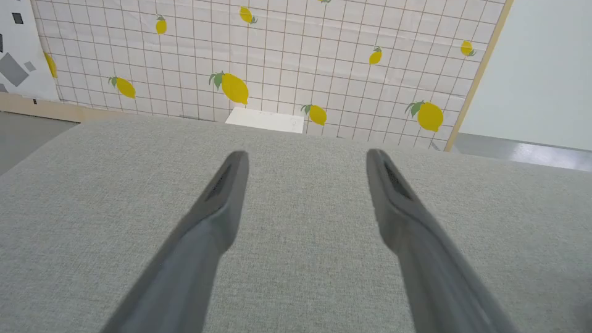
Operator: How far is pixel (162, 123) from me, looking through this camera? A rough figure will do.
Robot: About 40 cm
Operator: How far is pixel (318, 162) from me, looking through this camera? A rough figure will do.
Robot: About 35 cm
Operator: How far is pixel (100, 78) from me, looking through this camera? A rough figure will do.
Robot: About 88 cm
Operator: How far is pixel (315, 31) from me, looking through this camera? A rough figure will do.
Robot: About 76 cm
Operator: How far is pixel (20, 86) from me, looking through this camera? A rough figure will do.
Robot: About 92 cm
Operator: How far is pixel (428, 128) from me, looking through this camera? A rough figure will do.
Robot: About 90 cm
